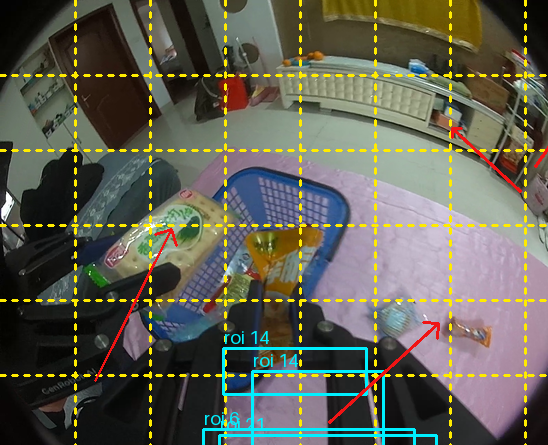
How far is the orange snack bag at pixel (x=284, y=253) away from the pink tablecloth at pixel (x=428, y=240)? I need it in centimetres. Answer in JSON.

{"value_cm": 33}

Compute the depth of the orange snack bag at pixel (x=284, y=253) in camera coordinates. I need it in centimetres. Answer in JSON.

{"value_cm": 12}

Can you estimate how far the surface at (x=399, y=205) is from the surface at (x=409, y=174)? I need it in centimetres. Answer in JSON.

{"value_cm": 79}

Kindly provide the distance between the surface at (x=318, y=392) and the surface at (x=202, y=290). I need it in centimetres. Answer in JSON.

{"value_cm": 23}

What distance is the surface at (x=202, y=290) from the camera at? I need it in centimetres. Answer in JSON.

{"value_cm": 30}

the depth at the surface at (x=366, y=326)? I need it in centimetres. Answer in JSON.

{"value_cm": 26}

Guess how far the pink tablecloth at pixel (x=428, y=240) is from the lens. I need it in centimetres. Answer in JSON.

{"value_cm": 31}

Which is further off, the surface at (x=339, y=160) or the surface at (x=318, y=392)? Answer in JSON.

{"value": "surface at (x=339, y=160)"}

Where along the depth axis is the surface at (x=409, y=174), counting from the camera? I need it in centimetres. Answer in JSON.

{"value_cm": 93}

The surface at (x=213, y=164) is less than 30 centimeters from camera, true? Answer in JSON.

{"value": false}

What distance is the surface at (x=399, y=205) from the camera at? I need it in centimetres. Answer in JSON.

{"value_cm": 36}

